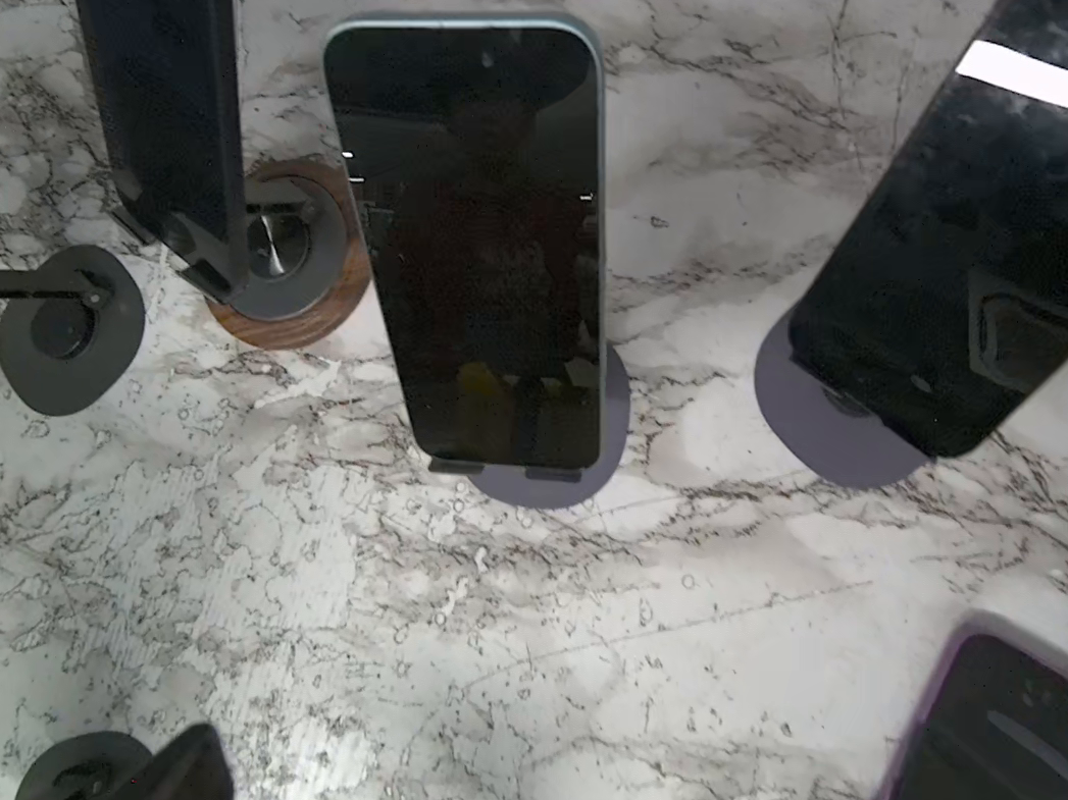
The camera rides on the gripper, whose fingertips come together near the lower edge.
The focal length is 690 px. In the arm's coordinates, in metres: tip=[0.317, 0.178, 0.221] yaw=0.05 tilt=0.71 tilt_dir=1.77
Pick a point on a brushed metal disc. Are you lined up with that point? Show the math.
Brushed metal disc: pixel (280, 245)
Going straight down, the gripper lands at: (641, 634)
Error right in the image ~ -0.174 m
Error up in the image ~ 0.170 m
Image right, in the arm's axes = (cos(yaw), sin(yaw)) = (cos(0.05), sin(0.05)) = (0.999, 0.050)
Image up, in the arm's axes = (-sin(yaw), cos(yaw)) = (-0.050, 0.999)
Move = error right * image right + error up * image up = -0.174 * (0.999, 0.050) + 0.170 * (-0.050, 0.999) = (-0.182, 0.161) m
Goal = tip + move = (0.317, 0.178) + (-0.182, 0.161) = (0.135, 0.339) m
Distance to move = sqrt((-0.182)**2 + 0.161**2) = 0.243 m
Lined up (within 0.02 m)? 0.243 >= 0.02, so no
